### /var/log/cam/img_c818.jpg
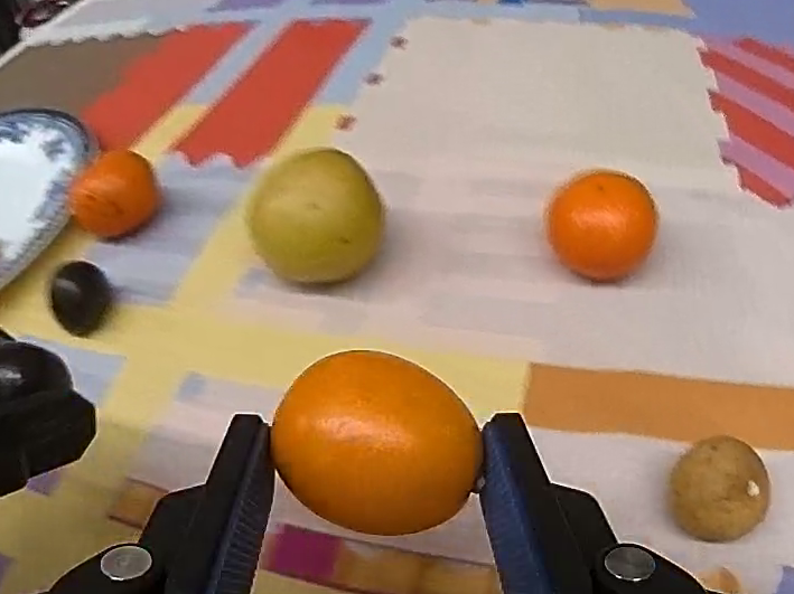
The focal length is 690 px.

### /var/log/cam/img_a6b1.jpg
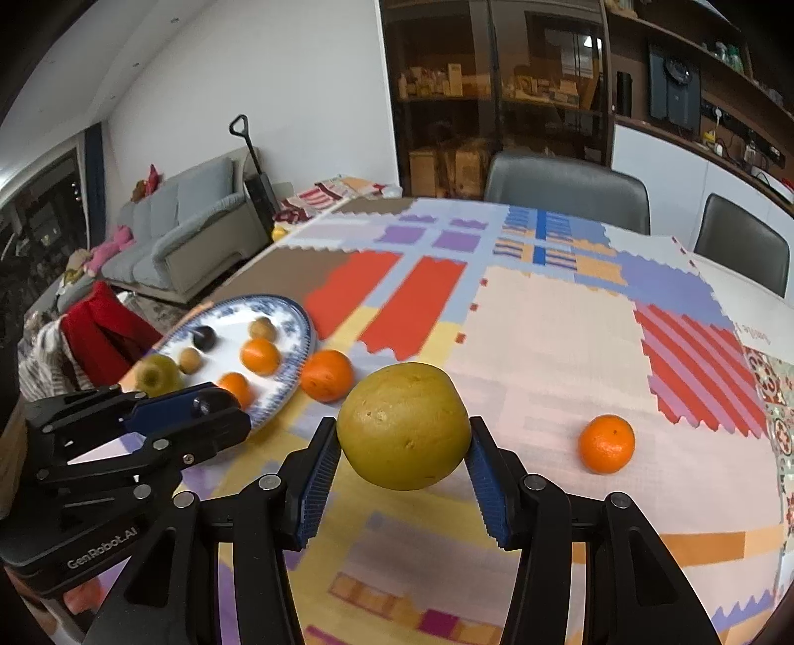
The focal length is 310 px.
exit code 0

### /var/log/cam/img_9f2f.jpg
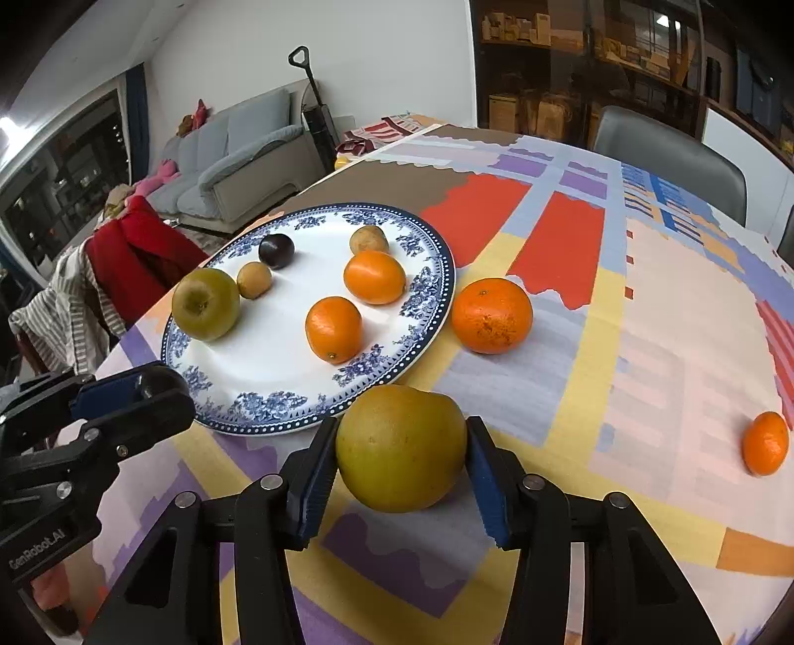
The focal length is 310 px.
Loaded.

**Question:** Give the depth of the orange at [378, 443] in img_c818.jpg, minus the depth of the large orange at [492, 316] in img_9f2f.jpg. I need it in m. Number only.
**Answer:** -0.032

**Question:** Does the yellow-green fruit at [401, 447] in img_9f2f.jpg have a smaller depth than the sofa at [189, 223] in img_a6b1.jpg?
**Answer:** yes

